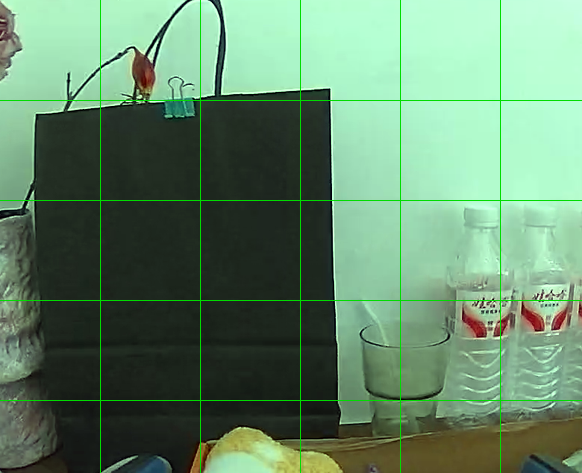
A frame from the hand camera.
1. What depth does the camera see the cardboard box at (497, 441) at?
37.6 centimeters
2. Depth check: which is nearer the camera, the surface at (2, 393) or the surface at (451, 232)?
the surface at (2, 393)
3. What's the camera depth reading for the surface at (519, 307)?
48.3 centimeters
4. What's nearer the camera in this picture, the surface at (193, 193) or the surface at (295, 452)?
the surface at (295, 452)
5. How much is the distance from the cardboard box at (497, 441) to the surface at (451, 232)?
21.4 centimeters
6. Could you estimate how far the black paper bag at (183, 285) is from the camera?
42.6 centimeters
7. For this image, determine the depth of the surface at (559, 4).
48.8 centimeters
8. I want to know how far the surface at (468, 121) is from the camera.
50.7 centimeters
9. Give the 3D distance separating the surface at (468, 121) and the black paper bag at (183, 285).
30.1 centimeters
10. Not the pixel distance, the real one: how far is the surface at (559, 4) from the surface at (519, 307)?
31.5 centimeters
